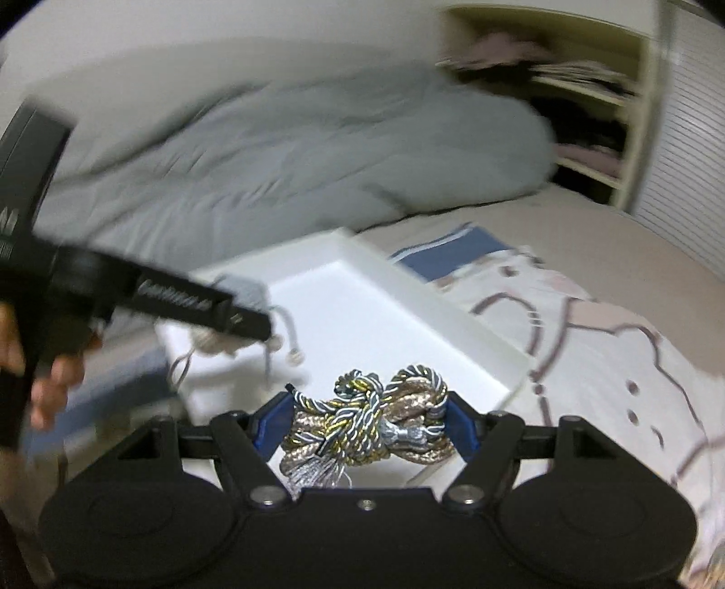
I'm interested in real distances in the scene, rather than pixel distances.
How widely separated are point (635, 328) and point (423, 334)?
32.5 centimetres

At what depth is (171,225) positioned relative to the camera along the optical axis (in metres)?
0.373

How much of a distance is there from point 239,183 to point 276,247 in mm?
144

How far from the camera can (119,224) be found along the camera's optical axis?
355 millimetres

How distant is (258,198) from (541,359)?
0.421 meters

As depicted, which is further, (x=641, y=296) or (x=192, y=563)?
(x=641, y=296)

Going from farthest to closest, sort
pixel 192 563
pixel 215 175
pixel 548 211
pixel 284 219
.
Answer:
pixel 548 211, pixel 215 175, pixel 284 219, pixel 192 563

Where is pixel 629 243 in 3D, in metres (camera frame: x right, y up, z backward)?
(0.635, 0.176, -0.635)

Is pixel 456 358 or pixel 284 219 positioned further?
pixel 284 219

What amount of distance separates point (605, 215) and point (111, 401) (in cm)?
108.5

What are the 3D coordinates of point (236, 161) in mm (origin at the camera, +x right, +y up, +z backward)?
(-231, 266, -510)

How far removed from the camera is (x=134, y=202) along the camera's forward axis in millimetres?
394

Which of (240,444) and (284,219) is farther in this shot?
(284,219)

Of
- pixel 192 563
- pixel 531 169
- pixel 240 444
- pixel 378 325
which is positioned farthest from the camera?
pixel 531 169

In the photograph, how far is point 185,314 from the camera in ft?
0.388

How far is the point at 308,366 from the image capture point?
320 mm

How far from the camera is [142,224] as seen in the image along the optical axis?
0.361 meters

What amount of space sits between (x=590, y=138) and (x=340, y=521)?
129.1 centimetres

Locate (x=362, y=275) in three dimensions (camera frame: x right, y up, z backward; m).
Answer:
(-0.010, 0.052, -0.441)

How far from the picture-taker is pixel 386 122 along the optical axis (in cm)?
71.5

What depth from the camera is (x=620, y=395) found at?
29.7cm

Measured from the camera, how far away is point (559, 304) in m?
0.420

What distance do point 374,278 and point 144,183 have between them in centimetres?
43.9
